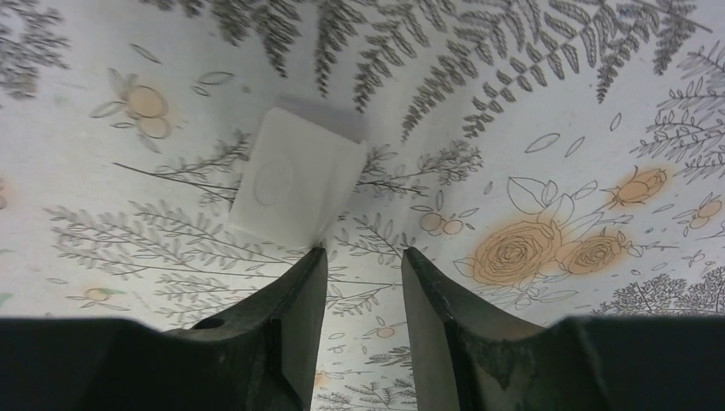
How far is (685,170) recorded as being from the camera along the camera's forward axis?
0.486 feet

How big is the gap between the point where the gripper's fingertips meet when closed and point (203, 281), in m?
0.069

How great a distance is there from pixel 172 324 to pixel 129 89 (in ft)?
0.368

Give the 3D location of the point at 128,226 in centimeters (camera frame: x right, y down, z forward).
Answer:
(-8.5, 0.6, 13.2)

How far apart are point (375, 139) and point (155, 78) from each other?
0.066 meters

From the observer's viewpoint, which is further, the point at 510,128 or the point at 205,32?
the point at 510,128

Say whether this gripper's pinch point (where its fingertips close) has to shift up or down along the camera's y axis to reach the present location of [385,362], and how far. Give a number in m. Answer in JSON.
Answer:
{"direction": "down", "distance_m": 0.071}

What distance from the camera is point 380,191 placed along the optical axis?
0.136 metres

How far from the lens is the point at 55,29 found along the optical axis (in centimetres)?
9.2

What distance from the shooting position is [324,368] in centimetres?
21.0

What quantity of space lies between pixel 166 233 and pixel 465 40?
0.121m

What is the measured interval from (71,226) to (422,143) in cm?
12.6

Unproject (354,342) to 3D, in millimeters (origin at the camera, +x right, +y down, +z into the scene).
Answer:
(-6, 70, 197)

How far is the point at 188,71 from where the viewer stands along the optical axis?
0.102 metres

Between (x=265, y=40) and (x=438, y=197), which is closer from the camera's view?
(x=265, y=40)

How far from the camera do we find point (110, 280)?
5.81 inches

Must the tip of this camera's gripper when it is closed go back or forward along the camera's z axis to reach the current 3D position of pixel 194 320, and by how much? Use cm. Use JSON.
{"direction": "forward", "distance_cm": 2.0}

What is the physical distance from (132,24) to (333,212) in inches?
3.18

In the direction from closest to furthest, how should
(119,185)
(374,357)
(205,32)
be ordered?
(205,32) → (119,185) → (374,357)

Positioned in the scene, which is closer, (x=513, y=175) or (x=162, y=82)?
(x=162, y=82)

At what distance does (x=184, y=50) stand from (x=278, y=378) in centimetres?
8.6

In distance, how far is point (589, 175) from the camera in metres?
0.143

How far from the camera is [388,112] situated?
0.117 metres

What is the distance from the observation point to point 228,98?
0.108 m

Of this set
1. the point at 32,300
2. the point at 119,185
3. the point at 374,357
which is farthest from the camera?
the point at 374,357

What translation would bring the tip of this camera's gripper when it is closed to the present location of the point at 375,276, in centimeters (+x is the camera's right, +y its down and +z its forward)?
(0.5, 1.1, 1.6)

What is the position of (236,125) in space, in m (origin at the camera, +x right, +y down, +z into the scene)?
(-0.040, -0.026, 0.113)
